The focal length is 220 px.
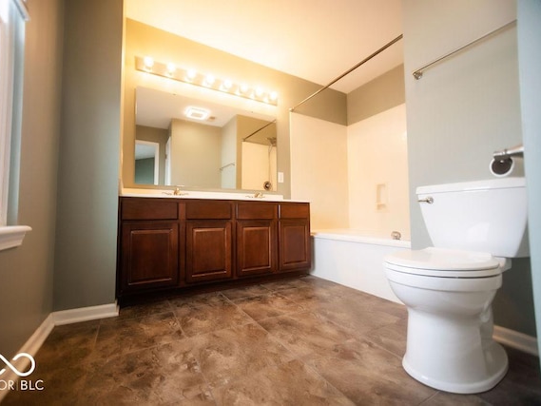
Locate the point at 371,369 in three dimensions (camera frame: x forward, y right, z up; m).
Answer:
(0.95, 0.41, -0.69)

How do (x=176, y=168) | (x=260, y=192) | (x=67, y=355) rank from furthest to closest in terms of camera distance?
(x=260, y=192) → (x=176, y=168) → (x=67, y=355)

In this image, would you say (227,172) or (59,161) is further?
(227,172)

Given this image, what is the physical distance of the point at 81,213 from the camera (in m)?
1.31

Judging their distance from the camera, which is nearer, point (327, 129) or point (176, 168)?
point (176, 168)

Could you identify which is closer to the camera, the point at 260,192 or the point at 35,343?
the point at 35,343

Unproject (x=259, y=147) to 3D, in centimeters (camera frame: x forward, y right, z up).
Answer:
(260, -15, 65)

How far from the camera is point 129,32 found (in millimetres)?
1935

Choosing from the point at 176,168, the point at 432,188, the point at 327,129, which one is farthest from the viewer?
the point at 327,129

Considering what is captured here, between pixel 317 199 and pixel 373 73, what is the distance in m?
1.69

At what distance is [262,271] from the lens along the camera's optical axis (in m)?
2.07

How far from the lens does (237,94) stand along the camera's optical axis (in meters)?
2.48

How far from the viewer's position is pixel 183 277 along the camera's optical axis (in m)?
1.69

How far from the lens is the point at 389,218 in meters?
2.69

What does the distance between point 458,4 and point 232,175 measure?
6.66 feet

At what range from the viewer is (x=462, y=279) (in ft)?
2.70

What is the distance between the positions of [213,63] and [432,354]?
282cm

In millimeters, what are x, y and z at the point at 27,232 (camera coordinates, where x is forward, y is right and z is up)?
(926, -1074, -129)

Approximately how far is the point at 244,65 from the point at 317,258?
231 centimetres

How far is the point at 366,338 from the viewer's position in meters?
1.18

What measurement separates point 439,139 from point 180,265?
1.96m

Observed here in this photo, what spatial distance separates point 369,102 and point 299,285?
248cm

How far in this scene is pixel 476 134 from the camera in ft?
4.25
